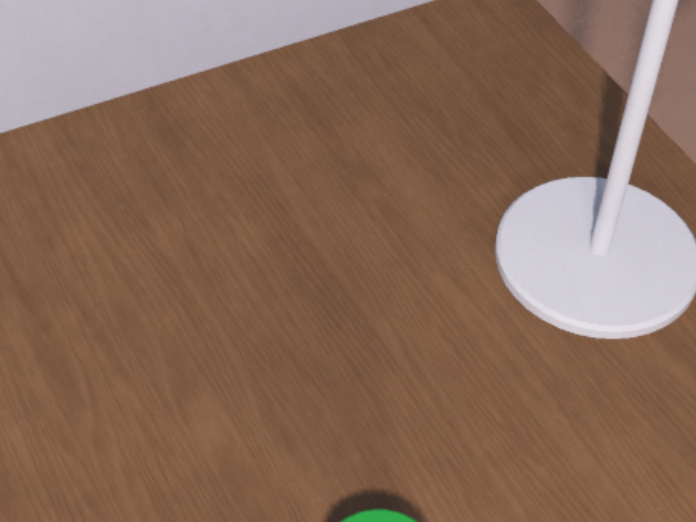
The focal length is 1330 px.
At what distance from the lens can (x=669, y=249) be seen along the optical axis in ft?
3.22

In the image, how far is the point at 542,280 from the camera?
95.8 cm

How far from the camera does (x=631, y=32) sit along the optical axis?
7.277 feet

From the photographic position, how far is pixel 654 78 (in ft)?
2.78

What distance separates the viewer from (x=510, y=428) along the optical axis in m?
0.89

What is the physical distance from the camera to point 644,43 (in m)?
0.83

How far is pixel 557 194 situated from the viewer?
39.99 inches

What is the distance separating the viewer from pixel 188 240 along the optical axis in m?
0.99

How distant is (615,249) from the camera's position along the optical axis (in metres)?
0.98
